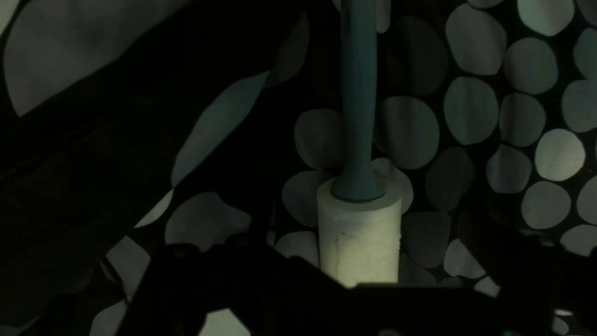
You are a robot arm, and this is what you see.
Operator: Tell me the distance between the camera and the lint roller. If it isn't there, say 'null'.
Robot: Depth: 23.6 centimetres.
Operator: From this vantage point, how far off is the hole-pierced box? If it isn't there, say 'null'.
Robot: null
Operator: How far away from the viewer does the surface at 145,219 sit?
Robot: Maybe 25.3 centimetres.
